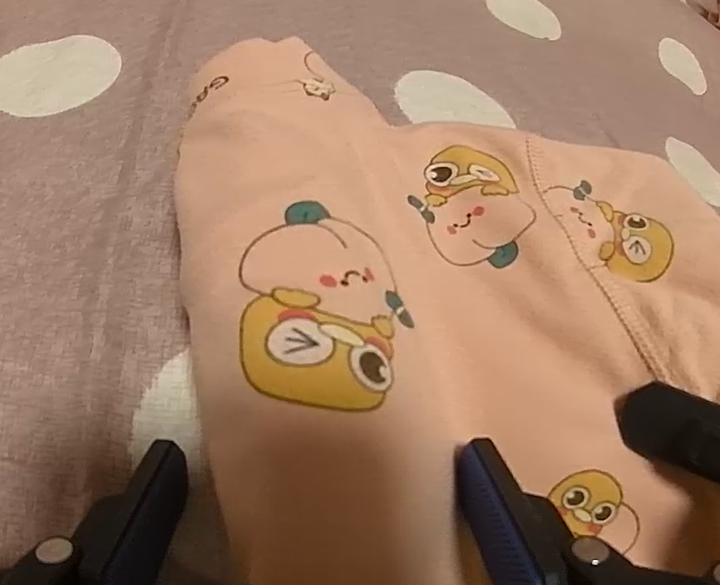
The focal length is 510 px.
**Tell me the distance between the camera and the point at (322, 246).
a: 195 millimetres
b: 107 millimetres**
b: 107 millimetres

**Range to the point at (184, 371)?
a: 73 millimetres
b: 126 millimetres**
b: 126 millimetres

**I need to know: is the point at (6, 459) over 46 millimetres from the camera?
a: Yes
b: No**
a: Yes

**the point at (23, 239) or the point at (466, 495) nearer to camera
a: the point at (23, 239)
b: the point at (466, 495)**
b: the point at (466, 495)

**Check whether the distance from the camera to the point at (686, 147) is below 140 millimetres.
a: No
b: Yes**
a: No

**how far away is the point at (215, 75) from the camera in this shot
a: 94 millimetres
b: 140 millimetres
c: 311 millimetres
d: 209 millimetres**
b: 140 millimetres

